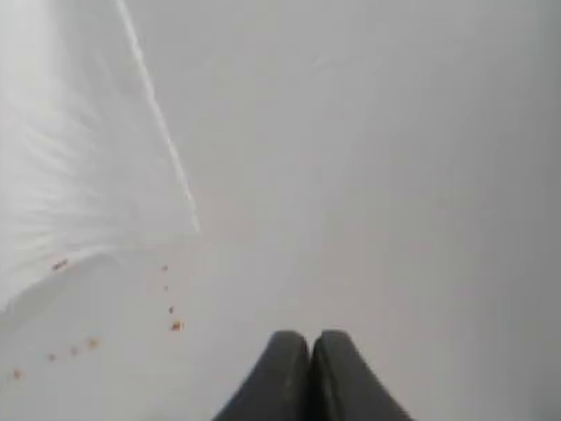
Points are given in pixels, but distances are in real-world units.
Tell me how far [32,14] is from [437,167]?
37.8 centimetres

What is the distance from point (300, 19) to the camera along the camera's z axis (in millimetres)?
614

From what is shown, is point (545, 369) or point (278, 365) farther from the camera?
point (545, 369)

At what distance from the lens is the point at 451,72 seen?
24.21 inches

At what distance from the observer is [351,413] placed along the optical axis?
0.282 ft

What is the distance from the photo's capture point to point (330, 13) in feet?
2.01

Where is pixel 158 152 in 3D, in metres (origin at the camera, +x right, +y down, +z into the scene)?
(-0.113, -0.054, 0.634)

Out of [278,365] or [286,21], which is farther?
[286,21]

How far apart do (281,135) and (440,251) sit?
189mm

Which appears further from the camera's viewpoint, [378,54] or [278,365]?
[378,54]

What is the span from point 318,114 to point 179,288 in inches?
8.55

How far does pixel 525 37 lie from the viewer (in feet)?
1.98

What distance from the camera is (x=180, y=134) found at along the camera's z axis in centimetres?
63.8

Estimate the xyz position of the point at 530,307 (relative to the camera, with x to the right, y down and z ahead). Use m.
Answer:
(0.243, 0.094, 0.654)

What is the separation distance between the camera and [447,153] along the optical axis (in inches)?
24.77

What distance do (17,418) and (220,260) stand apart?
272 mm

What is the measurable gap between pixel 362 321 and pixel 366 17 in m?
0.29

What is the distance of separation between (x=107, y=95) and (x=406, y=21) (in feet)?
0.90

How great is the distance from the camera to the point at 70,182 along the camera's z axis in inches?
24.41

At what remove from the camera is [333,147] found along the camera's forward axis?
2.081 feet

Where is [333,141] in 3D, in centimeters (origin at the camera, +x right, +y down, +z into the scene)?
(5.0, -6.5, 63.3)
